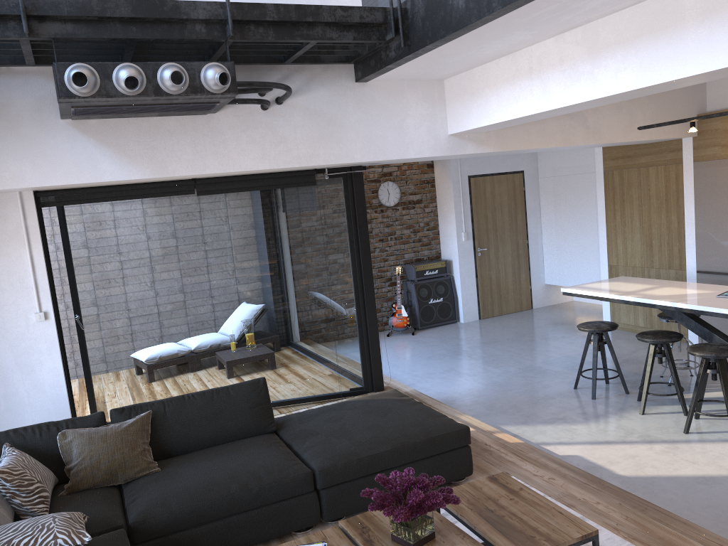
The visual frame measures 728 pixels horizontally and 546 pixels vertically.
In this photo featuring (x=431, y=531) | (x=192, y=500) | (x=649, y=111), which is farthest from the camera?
(x=649, y=111)

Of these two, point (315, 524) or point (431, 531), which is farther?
point (315, 524)

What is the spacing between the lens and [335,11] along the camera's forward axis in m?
4.03

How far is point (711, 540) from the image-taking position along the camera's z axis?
317 cm

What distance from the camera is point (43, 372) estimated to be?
451 cm

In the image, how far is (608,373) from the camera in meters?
5.94

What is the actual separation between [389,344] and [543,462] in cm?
429

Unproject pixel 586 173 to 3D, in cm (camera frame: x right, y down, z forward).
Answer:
(308, -152, 872)

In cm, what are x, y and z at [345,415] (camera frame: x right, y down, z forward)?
(-12, 87, 413)

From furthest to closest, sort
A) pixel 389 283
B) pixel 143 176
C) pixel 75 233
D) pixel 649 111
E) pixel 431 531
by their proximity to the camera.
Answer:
pixel 389 283 → pixel 649 111 → pixel 75 233 → pixel 143 176 → pixel 431 531

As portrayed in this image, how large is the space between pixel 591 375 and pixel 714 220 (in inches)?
81.8

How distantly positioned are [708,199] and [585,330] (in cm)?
224

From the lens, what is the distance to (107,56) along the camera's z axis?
4.11 metres

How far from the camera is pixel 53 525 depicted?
9.03 ft

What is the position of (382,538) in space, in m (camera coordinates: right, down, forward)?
(0.08, 1.08, 2.65)

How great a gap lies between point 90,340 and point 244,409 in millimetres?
2189

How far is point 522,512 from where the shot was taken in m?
2.75

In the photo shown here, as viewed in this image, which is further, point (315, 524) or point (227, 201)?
point (227, 201)

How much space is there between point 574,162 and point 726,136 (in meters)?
2.72

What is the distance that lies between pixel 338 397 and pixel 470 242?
4.22 meters

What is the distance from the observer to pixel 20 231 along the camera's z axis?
4.38m

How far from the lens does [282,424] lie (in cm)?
416

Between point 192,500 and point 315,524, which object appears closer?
point 192,500
